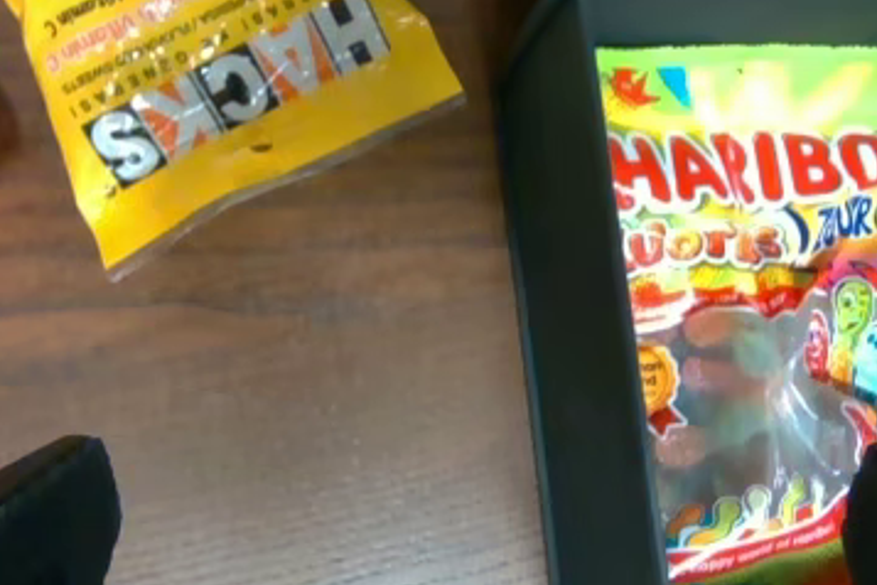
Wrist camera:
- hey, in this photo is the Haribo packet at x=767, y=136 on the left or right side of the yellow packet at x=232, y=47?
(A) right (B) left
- A
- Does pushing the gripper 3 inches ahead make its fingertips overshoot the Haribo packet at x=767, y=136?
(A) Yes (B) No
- B
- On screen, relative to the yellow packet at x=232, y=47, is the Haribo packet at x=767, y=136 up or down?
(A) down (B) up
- A
